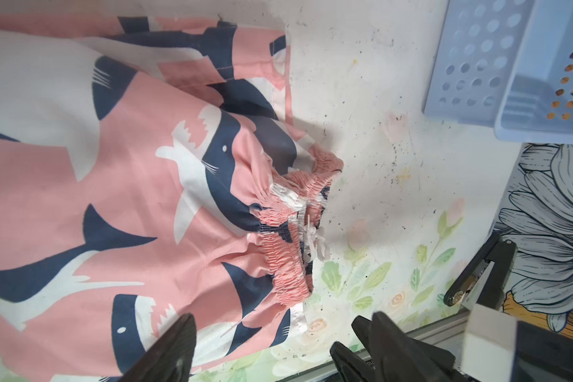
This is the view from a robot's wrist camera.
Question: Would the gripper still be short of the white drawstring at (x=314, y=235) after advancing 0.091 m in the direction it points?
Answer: yes

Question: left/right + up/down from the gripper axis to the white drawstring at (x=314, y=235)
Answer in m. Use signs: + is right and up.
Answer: (0.031, -0.045)

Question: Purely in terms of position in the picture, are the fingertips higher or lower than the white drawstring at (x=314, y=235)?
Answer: lower

